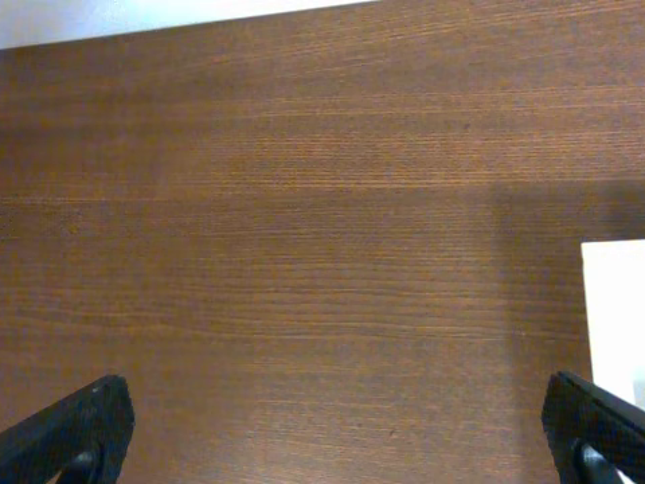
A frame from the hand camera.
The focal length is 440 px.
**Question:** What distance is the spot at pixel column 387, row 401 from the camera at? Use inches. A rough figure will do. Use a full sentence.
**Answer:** The range from the camera to the spot at pixel column 387, row 401 is 12 inches.

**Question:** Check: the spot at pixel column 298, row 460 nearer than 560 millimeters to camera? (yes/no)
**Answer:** yes

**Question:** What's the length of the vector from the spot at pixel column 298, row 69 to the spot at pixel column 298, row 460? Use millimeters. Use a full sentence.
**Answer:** The real-world distance between the spot at pixel column 298, row 69 and the spot at pixel column 298, row 460 is approximately 291 millimeters.

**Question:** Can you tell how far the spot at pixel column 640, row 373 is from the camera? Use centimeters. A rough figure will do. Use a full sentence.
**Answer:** From the lens, the spot at pixel column 640, row 373 is about 26 centimeters away.

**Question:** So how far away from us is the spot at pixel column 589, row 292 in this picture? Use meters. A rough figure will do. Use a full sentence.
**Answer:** In camera coordinates, the spot at pixel column 589, row 292 has a depth of 0.22 meters.

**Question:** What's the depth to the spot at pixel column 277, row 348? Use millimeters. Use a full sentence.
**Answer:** The spot at pixel column 277, row 348 is at a depth of 319 millimeters.

